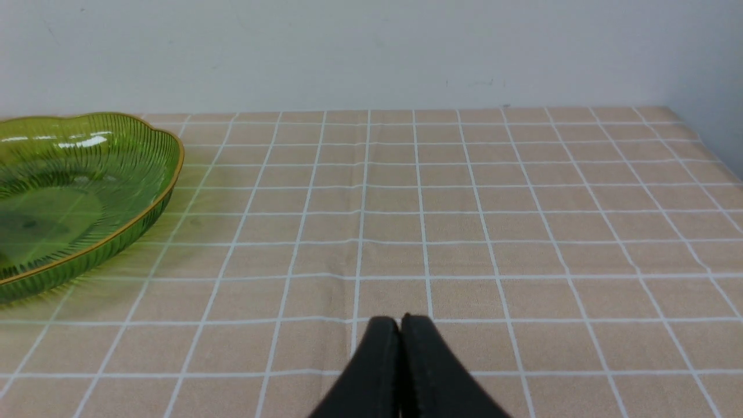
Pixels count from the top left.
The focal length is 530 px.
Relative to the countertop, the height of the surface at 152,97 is 1.6 cm.
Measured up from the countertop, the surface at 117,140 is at 2.0 cm.
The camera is 24.5 cm above the countertop.
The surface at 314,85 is 2.8 cm above the countertop.
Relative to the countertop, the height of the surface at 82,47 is 7.0 cm.
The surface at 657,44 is 6.8 cm above the countertop.
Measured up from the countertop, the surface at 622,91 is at 1.7 cm.
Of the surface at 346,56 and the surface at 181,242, the surface at 346,56 is higher.
